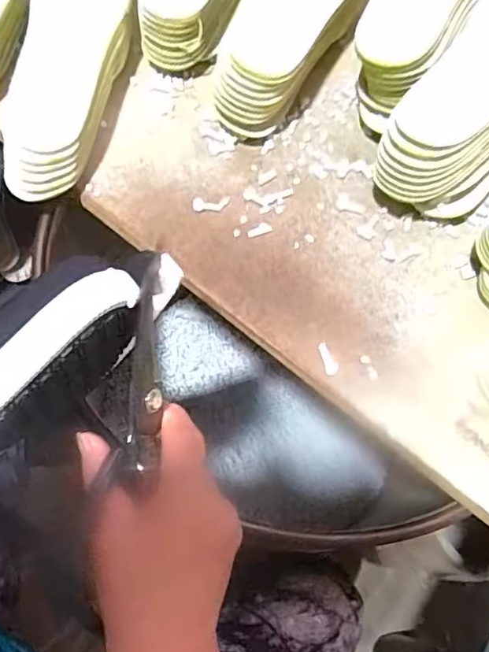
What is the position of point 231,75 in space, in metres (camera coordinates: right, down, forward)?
(-0.013, -0.197, 0.458)

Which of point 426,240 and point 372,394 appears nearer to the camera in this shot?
point 372,394

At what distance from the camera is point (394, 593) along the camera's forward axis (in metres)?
0.92

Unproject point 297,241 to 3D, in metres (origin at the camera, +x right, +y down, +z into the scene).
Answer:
(0.045, -0.069, 0.474)

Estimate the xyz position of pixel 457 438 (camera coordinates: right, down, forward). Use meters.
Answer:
(0.169, 0.093, 0.407)

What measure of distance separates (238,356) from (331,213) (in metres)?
0.48

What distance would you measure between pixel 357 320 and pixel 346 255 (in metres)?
0.06

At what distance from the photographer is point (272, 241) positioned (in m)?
0.47

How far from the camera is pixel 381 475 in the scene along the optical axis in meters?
0.83

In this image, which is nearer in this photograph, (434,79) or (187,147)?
(434,79)

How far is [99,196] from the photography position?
19.02 inches

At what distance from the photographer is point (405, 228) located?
1.593 feet

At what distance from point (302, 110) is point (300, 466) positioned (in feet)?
1.76

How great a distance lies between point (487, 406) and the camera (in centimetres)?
41.7

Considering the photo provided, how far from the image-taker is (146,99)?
53.6cm

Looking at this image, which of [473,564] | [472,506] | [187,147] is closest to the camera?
[472,506]

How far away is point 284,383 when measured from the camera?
0.91 meters

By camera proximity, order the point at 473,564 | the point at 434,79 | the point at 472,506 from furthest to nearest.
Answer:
the point at 473,564 > the point at 434,79 > the point at 472,506

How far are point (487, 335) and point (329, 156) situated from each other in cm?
21.9

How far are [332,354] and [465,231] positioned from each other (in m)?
0.18

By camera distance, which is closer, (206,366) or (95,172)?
(95,172)

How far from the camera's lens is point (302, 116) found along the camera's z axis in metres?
0.53

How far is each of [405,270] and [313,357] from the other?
0.396 ft
